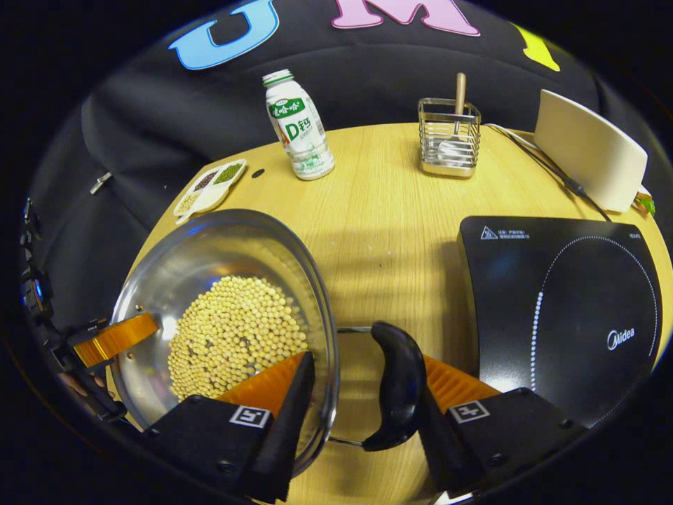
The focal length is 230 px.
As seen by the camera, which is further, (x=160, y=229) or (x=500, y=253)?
(x=160, y=229)

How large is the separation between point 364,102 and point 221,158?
46.9 centimetres

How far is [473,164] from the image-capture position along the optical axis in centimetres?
23.3

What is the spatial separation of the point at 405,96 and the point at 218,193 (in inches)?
20.55

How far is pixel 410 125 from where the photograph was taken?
0.387m

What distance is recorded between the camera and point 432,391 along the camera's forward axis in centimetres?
8.1

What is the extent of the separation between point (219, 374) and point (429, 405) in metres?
0.187

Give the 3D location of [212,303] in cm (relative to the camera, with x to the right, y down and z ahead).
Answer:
(-13.6, 6.1, 21.2)

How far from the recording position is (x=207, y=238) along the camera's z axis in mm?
202

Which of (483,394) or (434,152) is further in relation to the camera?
(434,152)

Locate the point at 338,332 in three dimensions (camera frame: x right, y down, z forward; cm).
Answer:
(0.1, 7.6, 17.9)

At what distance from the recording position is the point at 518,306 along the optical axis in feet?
0.348

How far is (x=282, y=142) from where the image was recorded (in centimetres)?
28.0

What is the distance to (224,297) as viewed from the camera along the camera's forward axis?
0.214 metres

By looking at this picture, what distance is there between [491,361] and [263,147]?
0.584 metres

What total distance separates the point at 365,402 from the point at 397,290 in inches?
4.48

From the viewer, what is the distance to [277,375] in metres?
0.104

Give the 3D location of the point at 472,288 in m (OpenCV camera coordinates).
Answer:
(0.088, 0.026, 0.125)

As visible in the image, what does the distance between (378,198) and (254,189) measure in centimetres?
21.9

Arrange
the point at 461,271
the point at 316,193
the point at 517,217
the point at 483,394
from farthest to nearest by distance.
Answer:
the point at 316,193 > the point at 461,271 > the point at 517,217 > the point at 483,394

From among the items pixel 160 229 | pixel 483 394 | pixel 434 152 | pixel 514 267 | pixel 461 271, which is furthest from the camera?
pixel 160 229

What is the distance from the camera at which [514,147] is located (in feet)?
0.916

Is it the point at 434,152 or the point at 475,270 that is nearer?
the point at 475,270
